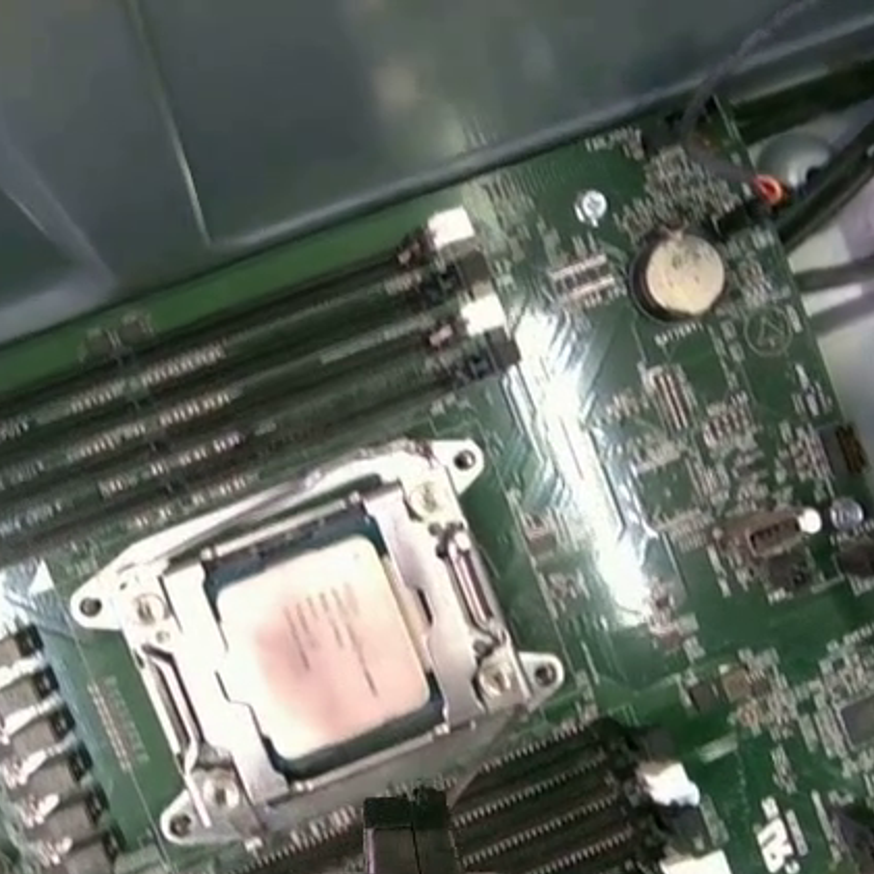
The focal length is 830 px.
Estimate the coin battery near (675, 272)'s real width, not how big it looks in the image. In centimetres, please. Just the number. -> 2.3
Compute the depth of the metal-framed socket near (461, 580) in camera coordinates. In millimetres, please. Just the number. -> 194
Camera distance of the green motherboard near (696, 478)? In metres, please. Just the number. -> 0.205
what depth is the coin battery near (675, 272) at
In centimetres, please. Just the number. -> 19.7
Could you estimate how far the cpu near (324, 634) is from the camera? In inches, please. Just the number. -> 7.4
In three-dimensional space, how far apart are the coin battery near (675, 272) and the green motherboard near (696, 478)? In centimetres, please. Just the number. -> 5.0
